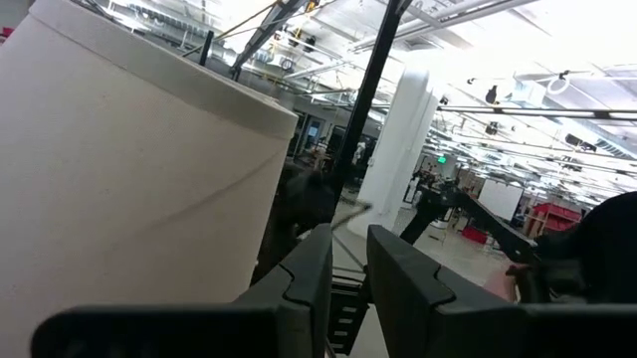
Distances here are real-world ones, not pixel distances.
Operator: Now find how far point (228, 135) is from point (308, 85).
Robot: Estimated: 4793 mm.
Operator: How far is point (16, 271) from where the picture was taken?
Robot: Depth: 143 mm.
Operator: How far does point (310, 295) lie from the point of view of this shot?
Robot: Its depth is about 61 mm.
Operator: What's the camera's distance to point (212, 106)?
Robot: 150 mm from the camera.
Operator: How far would I have to move to get from point (16, 271) to point (172, 282) in a straight line?
Robot: About 66 mm, straight-line.
Operator: How far into the scene is point (172, 282), counting from the camera?
Robot: Estimated at 175 mm.
Operator: What's the range from the camera to point (308, 85)?
Robot: Depth: 4740 mm.
Operator: distance point (318, 57) and point (212, 106)
Robot: Somewhere around 4834 mm.
